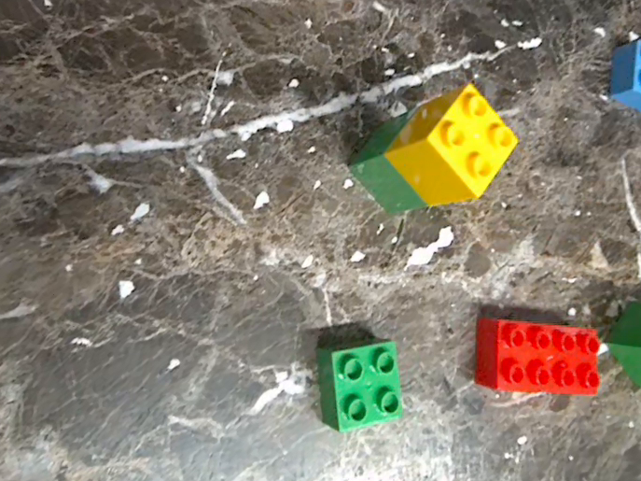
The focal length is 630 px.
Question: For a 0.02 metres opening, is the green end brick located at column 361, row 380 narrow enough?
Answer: no

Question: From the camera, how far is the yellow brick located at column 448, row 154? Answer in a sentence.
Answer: Relative to the camera, the yellow brick located at column 448, row 154 sits at a depth of 24.4 centimetres.

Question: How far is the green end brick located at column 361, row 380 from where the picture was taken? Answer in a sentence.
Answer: The green end brick located at column 361, row 380 sits 27.6 centimetres from the camera.

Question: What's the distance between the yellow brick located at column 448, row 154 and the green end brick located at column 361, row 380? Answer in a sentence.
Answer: The green end brick located at column 361, row 380 lies at a distance from the yellow brick located at column 448, row 154 of about 10.4 centimetres.

